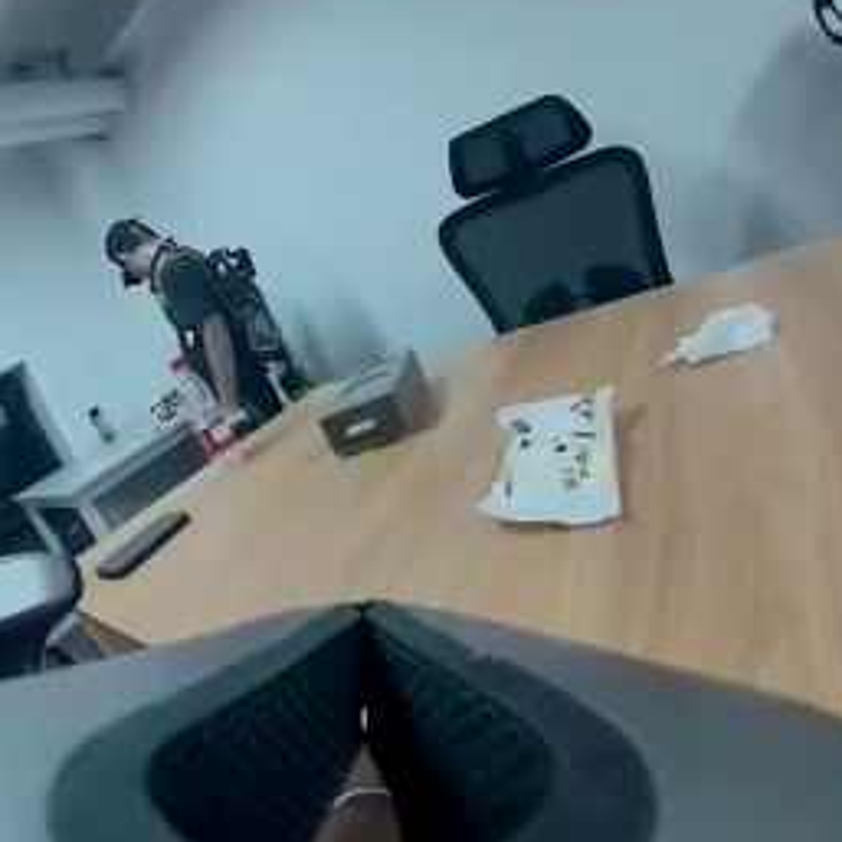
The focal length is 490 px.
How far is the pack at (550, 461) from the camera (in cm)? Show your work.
Physical size ≈ 9.1 cm
Edge pixels: (502, 466), (612, 455)
Apparent size = √((612 - 502)² + (466 - 455)²) = 111 px
Distance from the camera = focal length × physical size / apparent size = 490 × 9.1 / 111 = 40.2 cm
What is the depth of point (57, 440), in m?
2.55
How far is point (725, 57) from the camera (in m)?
1.07
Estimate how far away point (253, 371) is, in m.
1.75
